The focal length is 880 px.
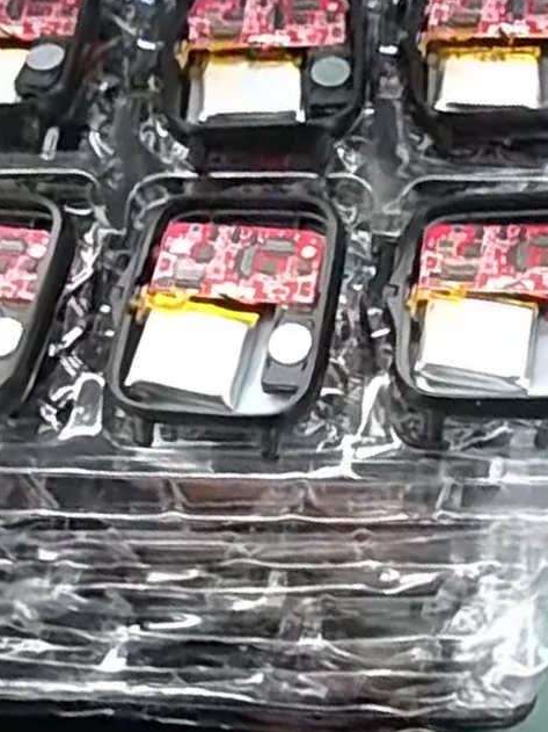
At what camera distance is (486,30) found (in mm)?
173

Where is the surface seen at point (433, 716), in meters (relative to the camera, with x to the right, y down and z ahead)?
(0.041, 0.090, 0.220)

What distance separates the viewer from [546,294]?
148 mm

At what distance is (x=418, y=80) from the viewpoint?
6.61 inches

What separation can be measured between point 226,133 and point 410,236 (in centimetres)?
4.0

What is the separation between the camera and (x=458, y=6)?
0.579 feet

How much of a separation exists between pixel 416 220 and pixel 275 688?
0.414 feet

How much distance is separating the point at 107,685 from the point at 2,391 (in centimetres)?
11.0

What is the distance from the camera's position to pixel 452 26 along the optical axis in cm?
17.4

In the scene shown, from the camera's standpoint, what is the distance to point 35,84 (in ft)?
0.571

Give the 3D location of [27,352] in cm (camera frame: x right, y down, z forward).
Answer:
(-4.2, -0.2, 15.2)

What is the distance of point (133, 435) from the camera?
5.88 inches

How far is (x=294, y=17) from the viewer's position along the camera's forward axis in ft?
0.576

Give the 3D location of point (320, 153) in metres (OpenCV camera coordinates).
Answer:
(0.009, -0.038, 0.160)

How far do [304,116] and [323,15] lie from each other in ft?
0.083

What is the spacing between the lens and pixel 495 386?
0.465 feet

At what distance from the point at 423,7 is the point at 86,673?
0.174 meters
